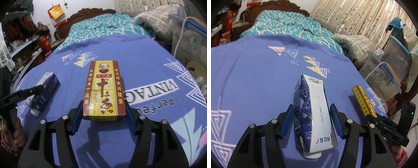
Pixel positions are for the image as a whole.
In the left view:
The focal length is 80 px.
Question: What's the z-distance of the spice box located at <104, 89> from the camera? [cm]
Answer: Close to 11.6 centimetres.

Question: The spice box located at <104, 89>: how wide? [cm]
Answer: 5.5 centimetres or so.

